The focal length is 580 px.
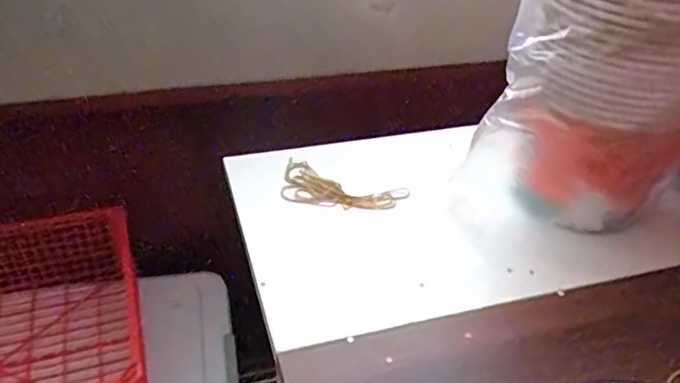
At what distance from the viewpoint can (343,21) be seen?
1.048 metres

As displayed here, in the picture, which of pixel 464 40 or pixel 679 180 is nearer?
pixel 679 180

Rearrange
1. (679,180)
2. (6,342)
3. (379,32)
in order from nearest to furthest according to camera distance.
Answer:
1. (679,180)
2. (6,342)
3. (379,32)

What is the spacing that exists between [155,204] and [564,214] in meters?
0.670

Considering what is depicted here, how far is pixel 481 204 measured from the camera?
608mm

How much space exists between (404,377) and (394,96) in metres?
0.636

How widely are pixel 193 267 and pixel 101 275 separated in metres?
0.163

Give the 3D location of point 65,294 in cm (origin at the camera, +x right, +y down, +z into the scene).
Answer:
(-47.7, 17.9, 101.0)

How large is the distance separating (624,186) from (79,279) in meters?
0.878

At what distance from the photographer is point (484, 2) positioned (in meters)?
1.144

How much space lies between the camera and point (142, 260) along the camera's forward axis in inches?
41.41

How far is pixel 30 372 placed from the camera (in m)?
0.911

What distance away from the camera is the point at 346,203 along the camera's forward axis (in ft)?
2.038

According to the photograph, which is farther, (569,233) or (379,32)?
(379,32)

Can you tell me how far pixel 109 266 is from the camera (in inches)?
40.58

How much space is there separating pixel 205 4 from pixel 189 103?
14.0 cm

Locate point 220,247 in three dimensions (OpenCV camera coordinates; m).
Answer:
(-0.226, 0.106, 1.102)

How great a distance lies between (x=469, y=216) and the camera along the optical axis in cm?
61.7

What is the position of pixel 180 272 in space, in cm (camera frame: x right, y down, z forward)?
(-30.3, 15.3, 110.2)

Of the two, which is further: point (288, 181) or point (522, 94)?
point (288, 181)

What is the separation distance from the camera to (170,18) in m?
0.767

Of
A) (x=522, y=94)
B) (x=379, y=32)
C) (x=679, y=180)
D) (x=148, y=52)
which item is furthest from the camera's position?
(x=379, y=32)

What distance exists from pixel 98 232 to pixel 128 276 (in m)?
0.118
